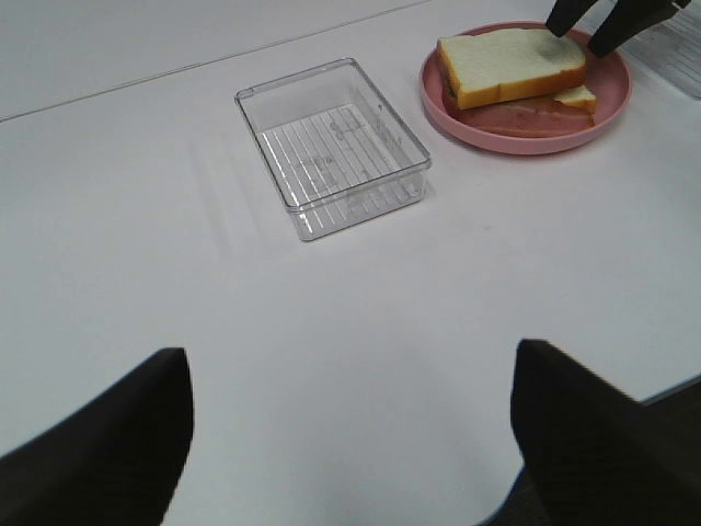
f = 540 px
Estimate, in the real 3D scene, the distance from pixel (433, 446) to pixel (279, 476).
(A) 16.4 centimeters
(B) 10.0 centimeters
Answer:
B
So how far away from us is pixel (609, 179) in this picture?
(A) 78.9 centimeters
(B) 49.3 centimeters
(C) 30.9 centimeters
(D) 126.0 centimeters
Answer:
B
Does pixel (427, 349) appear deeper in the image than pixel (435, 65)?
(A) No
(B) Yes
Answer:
A
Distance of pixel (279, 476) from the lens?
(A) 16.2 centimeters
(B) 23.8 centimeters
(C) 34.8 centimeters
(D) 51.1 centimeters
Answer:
C
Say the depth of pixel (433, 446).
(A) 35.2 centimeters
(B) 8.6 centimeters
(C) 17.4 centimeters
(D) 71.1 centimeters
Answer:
A
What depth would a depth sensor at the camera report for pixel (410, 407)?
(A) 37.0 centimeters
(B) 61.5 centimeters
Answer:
A
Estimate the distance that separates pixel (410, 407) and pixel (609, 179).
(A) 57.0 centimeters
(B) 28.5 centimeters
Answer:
B
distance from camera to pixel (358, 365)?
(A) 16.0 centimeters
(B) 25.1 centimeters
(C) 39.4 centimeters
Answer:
C
